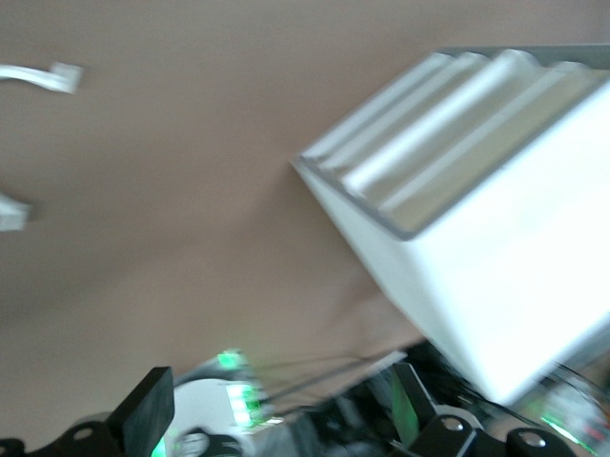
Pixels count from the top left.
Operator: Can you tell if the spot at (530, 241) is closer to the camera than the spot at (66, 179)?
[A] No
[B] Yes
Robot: B
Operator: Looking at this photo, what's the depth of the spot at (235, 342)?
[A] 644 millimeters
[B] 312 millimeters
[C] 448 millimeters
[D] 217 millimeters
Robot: A
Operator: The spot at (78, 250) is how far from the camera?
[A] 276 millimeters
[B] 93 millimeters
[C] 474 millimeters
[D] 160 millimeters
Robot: C
